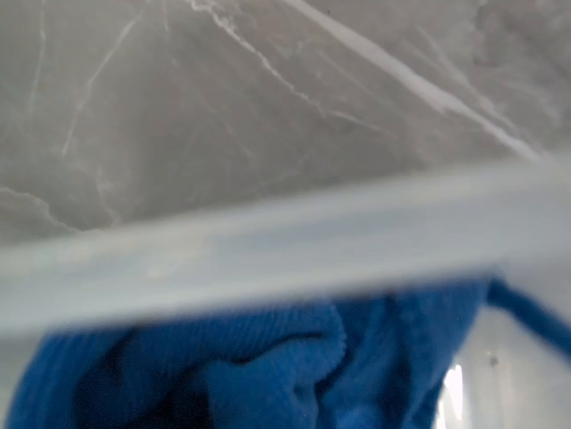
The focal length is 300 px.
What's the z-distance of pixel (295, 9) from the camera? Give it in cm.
9.0 cm

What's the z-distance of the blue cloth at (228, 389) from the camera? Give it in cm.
7.1 cm

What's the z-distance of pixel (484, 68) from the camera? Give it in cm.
9.4 cm

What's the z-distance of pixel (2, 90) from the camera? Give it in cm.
9.0 cm

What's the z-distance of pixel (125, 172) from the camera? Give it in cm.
9.5 cm

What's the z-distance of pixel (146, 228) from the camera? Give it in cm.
9.7 cm

